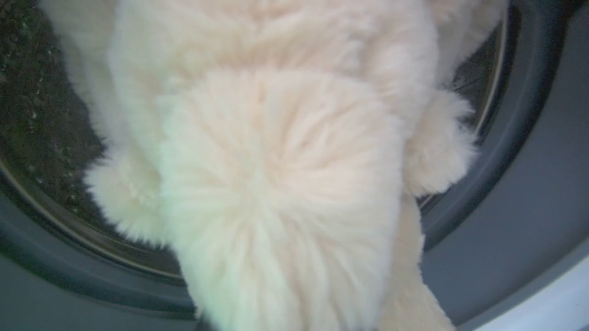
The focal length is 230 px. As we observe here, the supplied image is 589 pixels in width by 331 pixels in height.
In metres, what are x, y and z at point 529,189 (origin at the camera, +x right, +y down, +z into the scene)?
(0.142, 0.018, 0.124)

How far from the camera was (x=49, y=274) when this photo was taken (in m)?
0.118

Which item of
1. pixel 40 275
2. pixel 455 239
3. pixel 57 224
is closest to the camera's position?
pixel 40 275

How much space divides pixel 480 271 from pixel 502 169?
0.069 meters

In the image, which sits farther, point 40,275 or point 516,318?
point 516,318

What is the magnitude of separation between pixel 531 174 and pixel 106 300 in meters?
0.273

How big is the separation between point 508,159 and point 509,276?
0.072 metres

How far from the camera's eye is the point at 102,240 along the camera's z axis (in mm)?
160

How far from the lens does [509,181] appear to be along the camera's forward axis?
0.442 ft

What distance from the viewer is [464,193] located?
15.9cm

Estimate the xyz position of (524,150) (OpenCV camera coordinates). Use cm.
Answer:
(14.1, -0.6, 12.7)

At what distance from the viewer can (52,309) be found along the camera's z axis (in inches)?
4.35

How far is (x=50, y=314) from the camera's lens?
0.108m

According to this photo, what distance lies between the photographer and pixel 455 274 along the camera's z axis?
153mm

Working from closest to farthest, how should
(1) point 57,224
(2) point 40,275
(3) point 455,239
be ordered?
(2) point 40,275, (1) point 57,224, (3) point 455,239

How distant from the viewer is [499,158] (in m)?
0.139

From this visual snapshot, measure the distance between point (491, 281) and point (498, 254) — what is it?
0.017m

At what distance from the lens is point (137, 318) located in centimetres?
14.7

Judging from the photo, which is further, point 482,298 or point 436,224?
point 436,224

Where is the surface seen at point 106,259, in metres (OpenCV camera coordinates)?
(-0.130, 0.072, 0.155)

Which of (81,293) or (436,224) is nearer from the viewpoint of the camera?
(81,293)

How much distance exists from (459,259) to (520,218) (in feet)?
0.161

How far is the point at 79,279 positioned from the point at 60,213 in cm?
4.4
